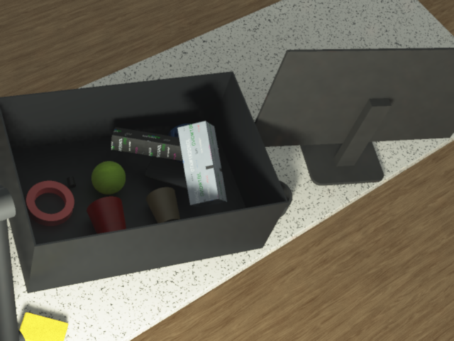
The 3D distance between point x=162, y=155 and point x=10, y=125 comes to 0.4 meters.
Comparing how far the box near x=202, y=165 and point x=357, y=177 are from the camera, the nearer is the box near x=202, y=165.
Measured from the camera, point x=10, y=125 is 2.2 meters away.
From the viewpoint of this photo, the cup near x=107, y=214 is 2.2 meters away.
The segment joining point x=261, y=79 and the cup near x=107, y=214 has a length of 0.7 meters.
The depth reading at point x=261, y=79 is 2.7 meters.
